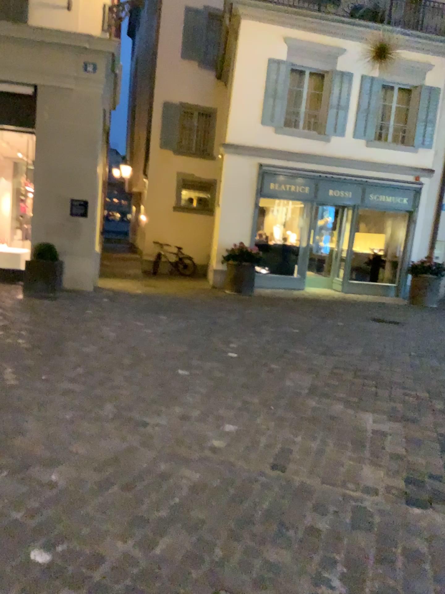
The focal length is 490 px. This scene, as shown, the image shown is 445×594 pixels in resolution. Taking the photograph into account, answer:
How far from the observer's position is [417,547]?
83.4 inches

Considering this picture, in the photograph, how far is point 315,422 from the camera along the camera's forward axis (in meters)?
3.43

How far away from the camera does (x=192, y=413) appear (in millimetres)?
3395

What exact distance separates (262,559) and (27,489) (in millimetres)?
1097

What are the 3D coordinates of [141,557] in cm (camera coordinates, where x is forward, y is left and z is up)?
(187, 30, -101)

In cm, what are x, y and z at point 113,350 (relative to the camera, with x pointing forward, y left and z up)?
(469, 103, -57)

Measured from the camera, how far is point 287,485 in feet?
8.36

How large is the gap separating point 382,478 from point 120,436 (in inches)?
59.4

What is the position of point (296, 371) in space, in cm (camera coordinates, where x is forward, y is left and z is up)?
(458, -70, -75)

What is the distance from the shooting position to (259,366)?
15.1 ft

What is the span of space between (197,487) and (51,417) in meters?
1.16

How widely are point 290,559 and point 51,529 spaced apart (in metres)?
0.96

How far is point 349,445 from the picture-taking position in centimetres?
310

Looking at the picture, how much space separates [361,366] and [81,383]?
274cm

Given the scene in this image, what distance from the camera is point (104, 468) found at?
2.50 m

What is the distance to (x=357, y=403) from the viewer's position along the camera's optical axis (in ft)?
12.7

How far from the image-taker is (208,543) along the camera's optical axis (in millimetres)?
2006
